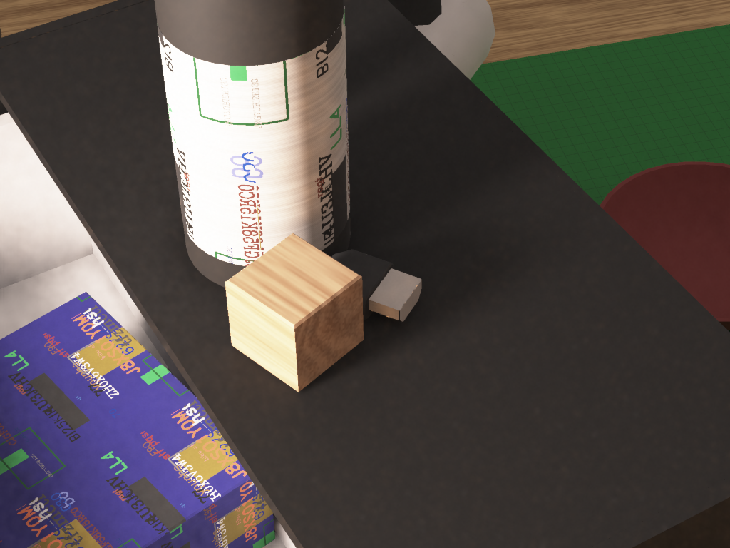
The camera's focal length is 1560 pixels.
How far back from the lens is the block seen at column 295, row 311 in mm? Just the number.
559
What's the distance from my viewpoint to the point at column 592, row 398 in mm? Just the number.
575
Tell me if the point at column 688, row 61 is nearer to the camera than 600 millimeters.
Nope.
What's the camera's distance to the point at column 20, row 503 in mm? Just the number.
644
How far off is the point at column 184, row 102 from whoever took this picture in mm? Just the number.
562
Find the distance between the point at column 714, row 369 and the camera. (Unit: mm) Just the number.
584
